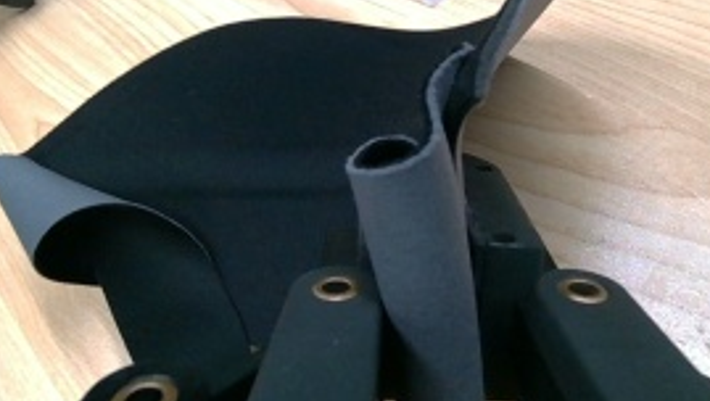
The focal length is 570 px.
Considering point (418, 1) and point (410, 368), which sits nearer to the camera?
point (410, 368)

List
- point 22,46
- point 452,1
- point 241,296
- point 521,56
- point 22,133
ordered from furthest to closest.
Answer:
point 22,46 → point 22,133 → point 452,1 → point 521,56 → point 241,296

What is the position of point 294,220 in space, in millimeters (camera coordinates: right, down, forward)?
(-19, 6, 182)

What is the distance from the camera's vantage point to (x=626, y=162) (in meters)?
0.164

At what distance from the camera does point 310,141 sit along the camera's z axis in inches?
7.70

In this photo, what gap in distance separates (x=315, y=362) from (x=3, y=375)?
163 millimetres

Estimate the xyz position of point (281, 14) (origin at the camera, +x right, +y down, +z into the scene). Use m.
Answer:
(-0.032, -0.082, 0.247)

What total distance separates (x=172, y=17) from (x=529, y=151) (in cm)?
18.3

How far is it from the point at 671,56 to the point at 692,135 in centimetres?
3.4

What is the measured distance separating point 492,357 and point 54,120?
0.762 feet

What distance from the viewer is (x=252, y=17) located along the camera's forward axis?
0.252 metres

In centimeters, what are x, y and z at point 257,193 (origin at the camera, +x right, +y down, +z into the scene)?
(-3.2, -0.2, 18.8)

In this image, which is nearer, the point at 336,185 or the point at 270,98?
the point at 336,185

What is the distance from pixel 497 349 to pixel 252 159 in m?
0.133

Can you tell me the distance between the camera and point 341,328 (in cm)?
6.8

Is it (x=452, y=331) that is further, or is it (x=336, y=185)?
(x=336, y=185)

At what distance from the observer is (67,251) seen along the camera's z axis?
185 mm

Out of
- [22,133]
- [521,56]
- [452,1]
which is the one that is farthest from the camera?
[22,133]

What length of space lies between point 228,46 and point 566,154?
13.7 cm

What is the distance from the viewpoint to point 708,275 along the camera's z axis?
14.1 cm

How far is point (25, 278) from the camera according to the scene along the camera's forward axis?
0.663 feet

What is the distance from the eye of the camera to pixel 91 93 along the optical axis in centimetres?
25.2

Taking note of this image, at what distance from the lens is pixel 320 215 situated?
181 mm
